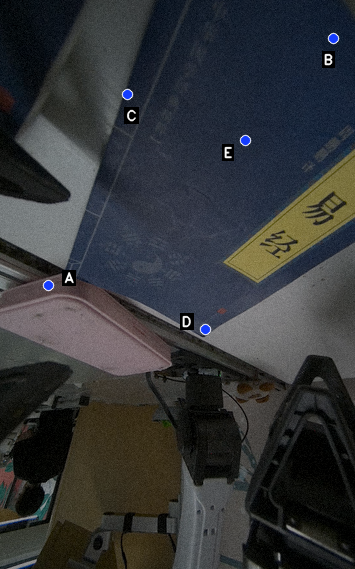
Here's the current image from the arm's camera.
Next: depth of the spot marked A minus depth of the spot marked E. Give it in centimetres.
9
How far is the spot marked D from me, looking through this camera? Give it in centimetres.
23
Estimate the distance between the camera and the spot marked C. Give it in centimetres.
8
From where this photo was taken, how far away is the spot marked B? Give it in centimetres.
7
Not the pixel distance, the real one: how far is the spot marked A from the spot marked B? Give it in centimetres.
20
